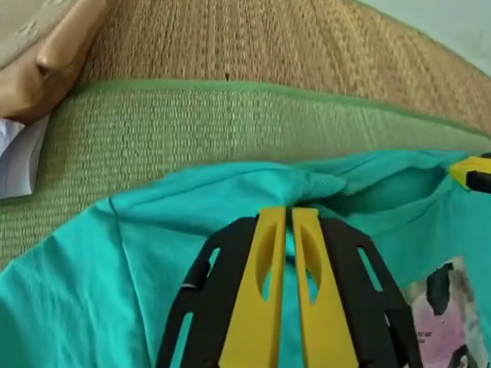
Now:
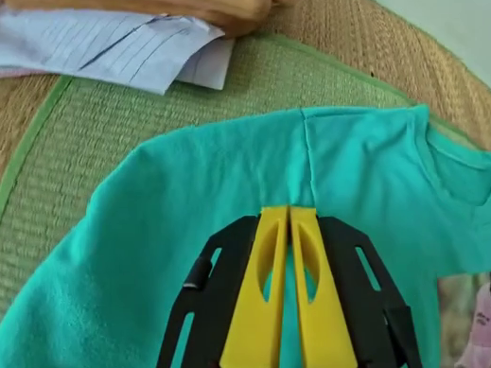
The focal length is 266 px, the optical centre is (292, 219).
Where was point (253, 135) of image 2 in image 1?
[65, 236]
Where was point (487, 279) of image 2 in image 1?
[422, 289]
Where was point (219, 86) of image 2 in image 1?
[29, 190]
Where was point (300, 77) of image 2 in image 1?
[121, 127]
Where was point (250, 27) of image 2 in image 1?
[48, 103]
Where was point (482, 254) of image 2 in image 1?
[411, 258]
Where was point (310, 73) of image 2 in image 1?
[134, 115]
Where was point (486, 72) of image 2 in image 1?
[411, 13]
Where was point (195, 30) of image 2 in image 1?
out of view
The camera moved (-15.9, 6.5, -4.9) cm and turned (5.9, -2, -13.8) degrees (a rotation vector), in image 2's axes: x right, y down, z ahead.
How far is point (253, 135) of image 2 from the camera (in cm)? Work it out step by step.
Same point in image 1: (65, 236)
Lens distortion: too large to triangulate
Depth by eye ≈ 24.2 cm
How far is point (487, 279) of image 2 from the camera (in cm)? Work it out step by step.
Same point in image 1: (422, 289)
Lens distortion: too large to triangulate
Depth by eye ≈ 35.7 cm
